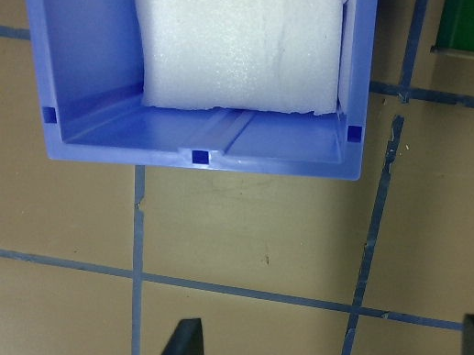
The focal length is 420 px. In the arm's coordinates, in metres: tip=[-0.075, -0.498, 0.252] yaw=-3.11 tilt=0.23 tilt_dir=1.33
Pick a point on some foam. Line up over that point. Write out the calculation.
Foam: pixel (241, 29)
Where the gripper would land: (325, 147)
Offset right in the image ≈ -0.070 m
Offset up in the image ≈ 0.106 m
Image right, in the arm's axes = (cos(yaw), sin(yaw)) = (cos(-3.11), sin(-3.11)) = (-1.000, -0.032)
Image up, in the arm's axes = (-sin(yaw), cos(yaw)) = (0.032, -1.000)
Move = offset right · image right + offset up · image up = -0.070 · (-1.000, -0.032) + 0.106 · (0.032, -1.000) = (0.073, -0.104) m
Goal = tip + move = (-0.075, -0.498) + (0.073, -0.104) = (-0.002, -0.602) m
Distance to move = √(0.073² + (-0.104)²) = 0.127 m
Lined up before moving (within 0.02 m)? 0.127 ≥ 0.02, so no
